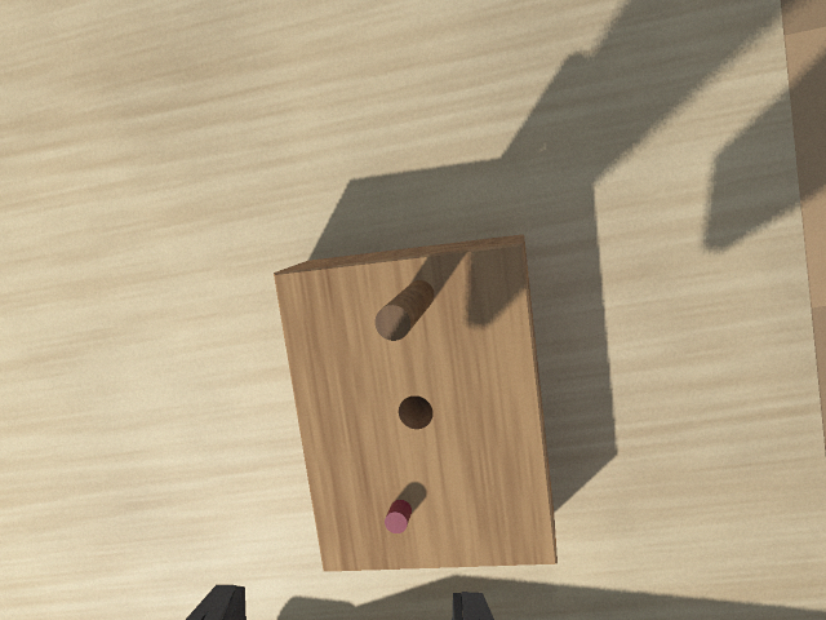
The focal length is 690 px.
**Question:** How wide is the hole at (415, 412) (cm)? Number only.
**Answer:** 0.8

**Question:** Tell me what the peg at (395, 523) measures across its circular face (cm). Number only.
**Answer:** 0.5

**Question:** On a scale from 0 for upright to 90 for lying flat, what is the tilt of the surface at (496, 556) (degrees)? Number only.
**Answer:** 90

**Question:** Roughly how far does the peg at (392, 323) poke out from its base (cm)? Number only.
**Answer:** 2.9

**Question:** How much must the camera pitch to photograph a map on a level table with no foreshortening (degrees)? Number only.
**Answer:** 14

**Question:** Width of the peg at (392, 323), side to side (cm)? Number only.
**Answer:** 0.6

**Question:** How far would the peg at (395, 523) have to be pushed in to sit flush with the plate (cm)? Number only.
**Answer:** 0.6

